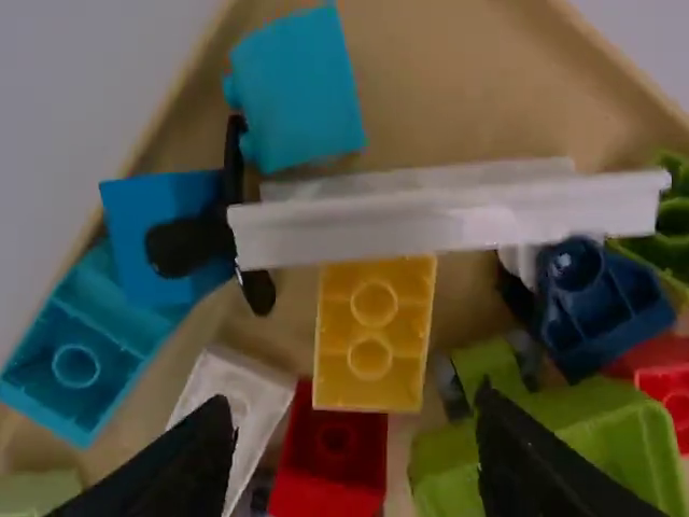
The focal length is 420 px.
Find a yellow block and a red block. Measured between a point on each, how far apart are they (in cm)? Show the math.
Yellow block: pixel (371, 350), depth ≈ 12.3 cm
Red block: pixel (331, 452), depth ≈ 13.2 cm
Difference across the image ≈ 3.6 cm
Depth difference = 13.2 - 12.3 = 0.9 cm
Distance = √(difference across the image² + depth difference²) = √(3.6² + 0.9²) = 3.7 cm
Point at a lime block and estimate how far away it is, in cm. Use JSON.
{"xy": [605, 444], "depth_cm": 10.7}
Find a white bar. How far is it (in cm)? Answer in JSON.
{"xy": [447, 218], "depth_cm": 9.8}
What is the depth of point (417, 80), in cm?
12.7
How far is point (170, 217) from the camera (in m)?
0.100
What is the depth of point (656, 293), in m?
0.108
